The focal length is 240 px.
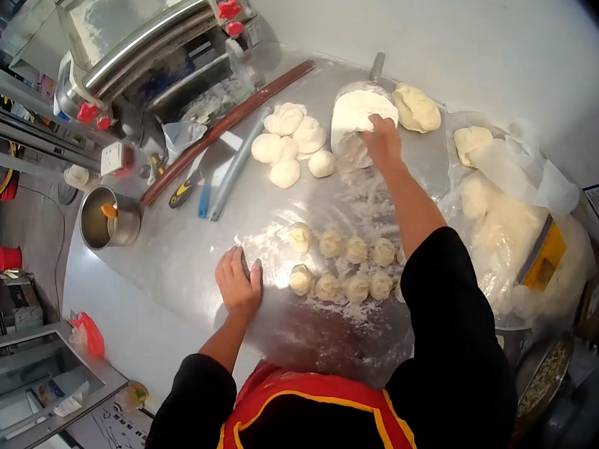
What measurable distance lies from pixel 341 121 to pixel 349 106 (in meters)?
0.047

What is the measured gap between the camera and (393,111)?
473mm

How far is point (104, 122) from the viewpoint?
0.274 meters

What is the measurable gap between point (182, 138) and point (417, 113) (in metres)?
0.574

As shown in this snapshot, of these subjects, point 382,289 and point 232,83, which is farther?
point 232,83

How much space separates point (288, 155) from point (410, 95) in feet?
1.101

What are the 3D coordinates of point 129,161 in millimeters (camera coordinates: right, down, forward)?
(-462, -177, 521)

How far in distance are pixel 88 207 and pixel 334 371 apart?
0.743m

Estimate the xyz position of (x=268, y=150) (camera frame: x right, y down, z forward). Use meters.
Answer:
(-0.066, -0.157, 0.489)

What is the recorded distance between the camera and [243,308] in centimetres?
44.7

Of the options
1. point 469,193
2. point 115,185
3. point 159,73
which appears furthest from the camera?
point 115,185

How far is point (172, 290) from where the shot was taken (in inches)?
20.14

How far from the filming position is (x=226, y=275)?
1.546 feet

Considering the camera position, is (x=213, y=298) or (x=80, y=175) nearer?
(x=213, y=298)

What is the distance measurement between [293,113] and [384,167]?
0.782 feet

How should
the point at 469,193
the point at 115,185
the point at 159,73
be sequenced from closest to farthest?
the point at 159,73
the point at 469,193
the point at 115,185

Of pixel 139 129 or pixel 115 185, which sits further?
pixel 115 185

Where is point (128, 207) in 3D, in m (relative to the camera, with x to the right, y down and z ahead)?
(-0.422, -0.046, 0.484)

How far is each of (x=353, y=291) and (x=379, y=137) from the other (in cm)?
30.5

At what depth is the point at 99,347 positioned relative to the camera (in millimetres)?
1212

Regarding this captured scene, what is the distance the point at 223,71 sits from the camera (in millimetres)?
565

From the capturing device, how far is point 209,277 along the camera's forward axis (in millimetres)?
511

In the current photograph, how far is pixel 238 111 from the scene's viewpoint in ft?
1.690
